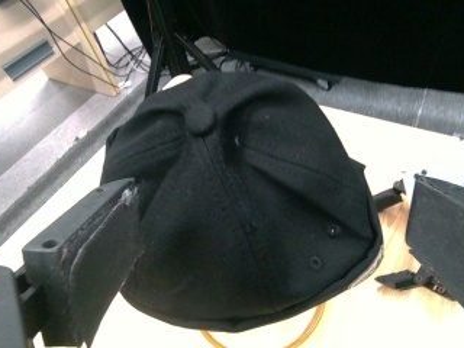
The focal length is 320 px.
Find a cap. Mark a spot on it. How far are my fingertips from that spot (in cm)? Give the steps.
Where the fingertips would meet: pixel (267, 195), depth: about 11.4 cm
Cap: pixel (238, 203), depth: about 15.4 cm
Forward = object depth - fingertip depth = 15.4 - 11.4 = 4.0 cm
Right of the fingertips: about -1.1 cm
Down from the fingertips: about 0.7 cm
Distance = sqrt(forward^2 + right^2 + down^2) = sqrt(4.0^2 + (-1.1)^2 + 0.7^2) = 4.2 cm
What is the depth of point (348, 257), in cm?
18.2
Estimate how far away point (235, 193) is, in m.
0.153
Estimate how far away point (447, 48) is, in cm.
108.2
